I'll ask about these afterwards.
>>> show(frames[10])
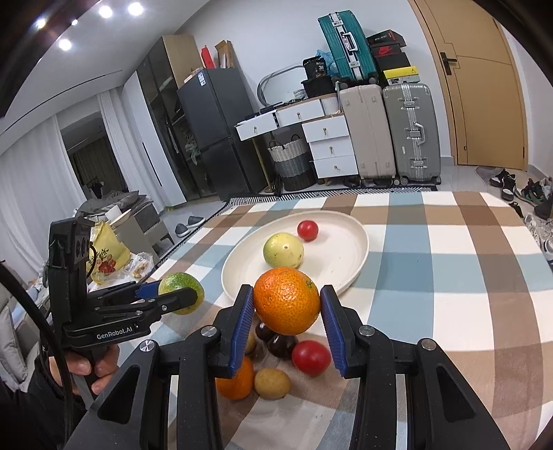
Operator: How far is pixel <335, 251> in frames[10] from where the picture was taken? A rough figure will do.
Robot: about 0.33 metres
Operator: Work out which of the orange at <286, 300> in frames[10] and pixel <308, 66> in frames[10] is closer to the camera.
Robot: the orange at <286, 300> in frames[10]
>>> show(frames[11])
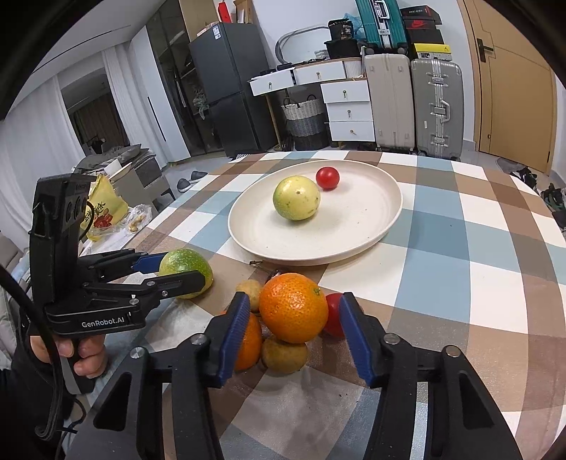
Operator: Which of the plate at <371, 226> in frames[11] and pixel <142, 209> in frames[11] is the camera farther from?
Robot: pixel <142, 209> in frames[11]
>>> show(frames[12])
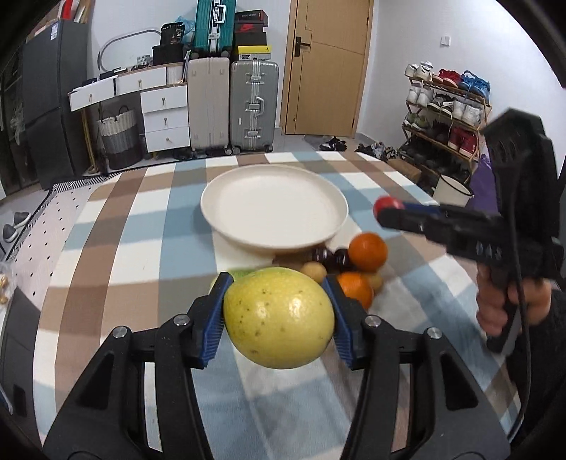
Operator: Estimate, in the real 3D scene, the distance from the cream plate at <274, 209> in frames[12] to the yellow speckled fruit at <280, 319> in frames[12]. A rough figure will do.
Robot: about 0.28 metres
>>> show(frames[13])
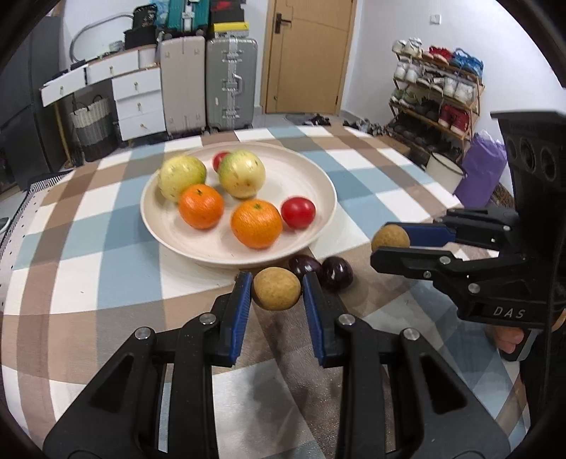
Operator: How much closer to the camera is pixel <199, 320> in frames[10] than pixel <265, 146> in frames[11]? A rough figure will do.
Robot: 1.98 metres
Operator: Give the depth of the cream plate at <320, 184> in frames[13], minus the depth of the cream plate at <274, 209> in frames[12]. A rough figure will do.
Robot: -0.08 metres
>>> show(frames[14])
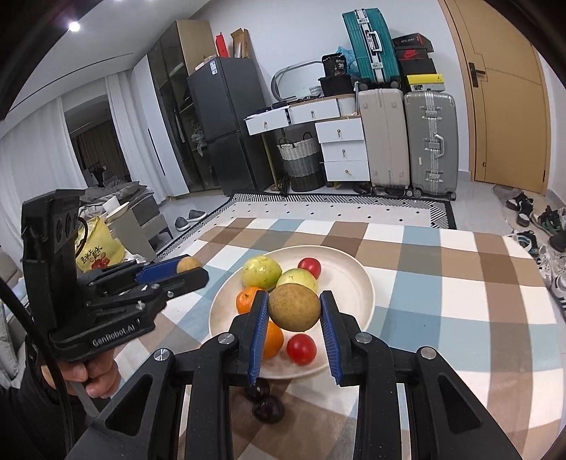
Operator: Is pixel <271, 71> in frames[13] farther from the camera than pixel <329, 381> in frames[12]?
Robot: yep
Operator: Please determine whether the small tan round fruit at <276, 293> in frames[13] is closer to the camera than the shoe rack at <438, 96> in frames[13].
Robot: yep
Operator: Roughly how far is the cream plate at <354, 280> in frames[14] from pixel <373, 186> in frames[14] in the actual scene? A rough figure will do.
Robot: about 1.66 metres
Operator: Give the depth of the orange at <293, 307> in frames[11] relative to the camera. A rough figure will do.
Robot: about 0.13 metres
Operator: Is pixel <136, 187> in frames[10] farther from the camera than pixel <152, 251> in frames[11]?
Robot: yep
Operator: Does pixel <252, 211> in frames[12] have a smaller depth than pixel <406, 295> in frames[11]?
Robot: nope
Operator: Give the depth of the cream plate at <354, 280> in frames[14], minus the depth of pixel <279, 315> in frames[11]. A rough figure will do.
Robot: 0.18 metres
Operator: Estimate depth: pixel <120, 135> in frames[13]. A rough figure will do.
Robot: about 1.46 metres
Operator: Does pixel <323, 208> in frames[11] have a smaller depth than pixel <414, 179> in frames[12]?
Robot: yep
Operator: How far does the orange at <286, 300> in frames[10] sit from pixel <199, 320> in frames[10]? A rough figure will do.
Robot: about 0.24 metres
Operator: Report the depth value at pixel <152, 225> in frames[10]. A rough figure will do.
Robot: about 1.88 metres
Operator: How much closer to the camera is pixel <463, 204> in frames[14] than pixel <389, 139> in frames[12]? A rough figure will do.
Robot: 0.82 metres
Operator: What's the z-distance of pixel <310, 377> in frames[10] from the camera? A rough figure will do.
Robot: about 0.18 metres
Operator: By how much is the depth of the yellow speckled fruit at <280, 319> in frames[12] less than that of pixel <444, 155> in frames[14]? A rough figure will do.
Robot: 1.16 metres
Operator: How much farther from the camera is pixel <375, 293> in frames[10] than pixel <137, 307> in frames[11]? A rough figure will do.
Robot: 0.11 metres
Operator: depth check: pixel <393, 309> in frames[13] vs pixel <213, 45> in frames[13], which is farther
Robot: pixel <213, 45> in frames[13]
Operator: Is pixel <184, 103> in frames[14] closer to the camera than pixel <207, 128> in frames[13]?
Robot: nope
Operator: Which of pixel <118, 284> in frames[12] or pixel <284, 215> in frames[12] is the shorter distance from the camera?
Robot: pixel <118, 284> in frames[12]
